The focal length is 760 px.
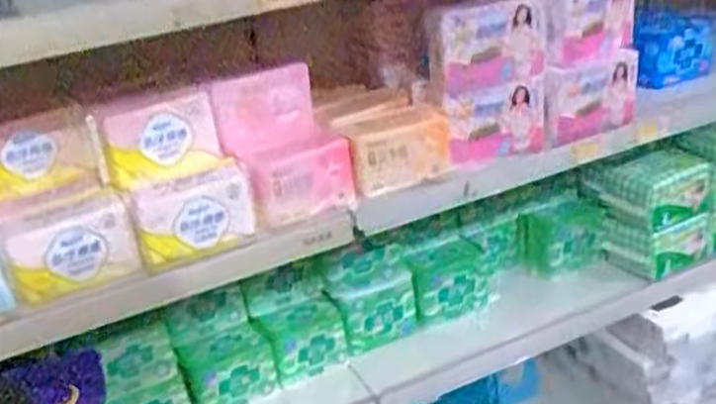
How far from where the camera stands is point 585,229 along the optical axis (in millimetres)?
1476

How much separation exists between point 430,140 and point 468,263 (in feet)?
1.181

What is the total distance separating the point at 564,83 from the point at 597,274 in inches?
18.49

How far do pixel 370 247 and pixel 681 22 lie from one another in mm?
602

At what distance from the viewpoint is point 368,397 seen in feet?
4.136

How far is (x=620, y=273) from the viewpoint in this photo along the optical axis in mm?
1460

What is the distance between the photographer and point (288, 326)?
128.3 cm

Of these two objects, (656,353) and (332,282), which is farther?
(656,353)

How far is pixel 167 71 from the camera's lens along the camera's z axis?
3.443ft

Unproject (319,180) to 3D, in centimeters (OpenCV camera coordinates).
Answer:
(-5.3, -3.0, 106.7)

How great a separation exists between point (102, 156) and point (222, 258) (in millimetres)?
208

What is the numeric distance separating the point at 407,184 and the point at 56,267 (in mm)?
499

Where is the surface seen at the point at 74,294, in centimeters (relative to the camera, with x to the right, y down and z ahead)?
(-35.8, 11.7, 96.2)

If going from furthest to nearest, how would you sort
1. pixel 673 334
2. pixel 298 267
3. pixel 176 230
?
1. pixel 673 334
2. pixel 298 267
3. pixel 176 230

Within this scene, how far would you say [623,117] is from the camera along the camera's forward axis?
1263mm

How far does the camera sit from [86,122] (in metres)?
1.021

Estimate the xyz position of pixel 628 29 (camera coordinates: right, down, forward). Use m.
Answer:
(0.438, -0.280, 1.235)

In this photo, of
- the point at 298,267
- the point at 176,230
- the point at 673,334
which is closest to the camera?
the point at 176,230

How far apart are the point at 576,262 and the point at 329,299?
1.751 feet

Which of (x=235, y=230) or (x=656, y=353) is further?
(x=656, y=353)

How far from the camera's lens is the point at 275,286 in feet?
4.262

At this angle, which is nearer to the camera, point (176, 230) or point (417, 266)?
point (176, 230)

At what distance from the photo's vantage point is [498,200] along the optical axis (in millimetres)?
1434
